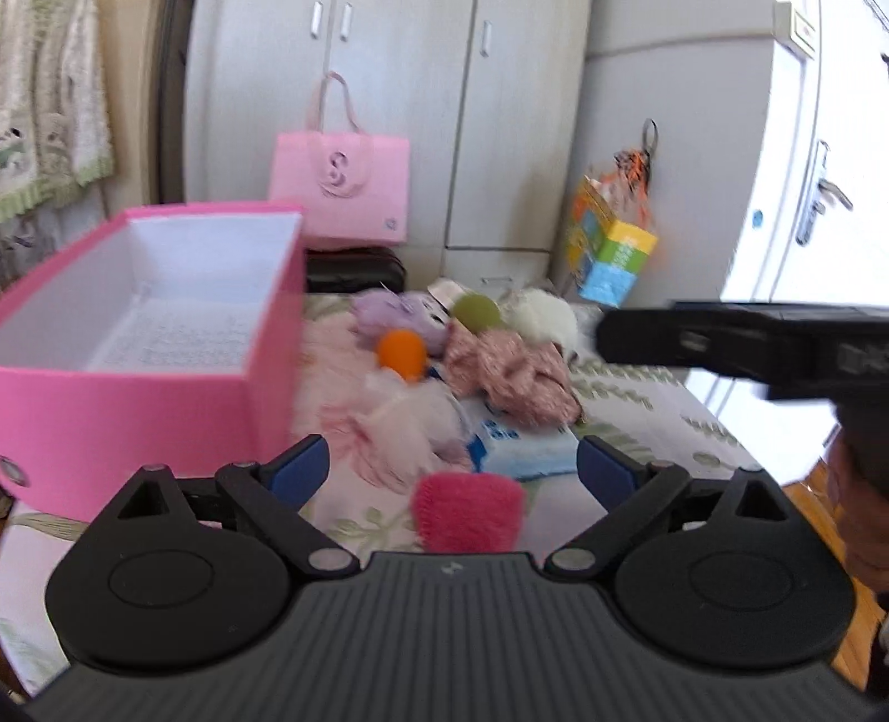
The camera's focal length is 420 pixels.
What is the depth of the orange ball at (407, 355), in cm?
33.3
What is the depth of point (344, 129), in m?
0.892
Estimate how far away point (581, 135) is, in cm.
106.8
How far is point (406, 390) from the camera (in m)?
0.255
